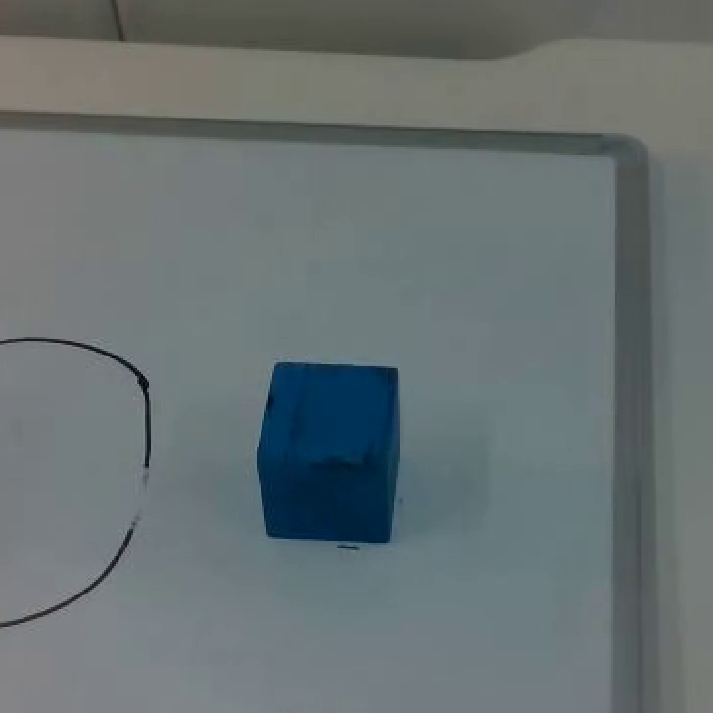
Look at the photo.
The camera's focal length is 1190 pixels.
Seen from the camera, the blue cube lies at a depth of 44.2 cm.
A grasp on the blue cube requires a jaw opening of about 5.4 cm.
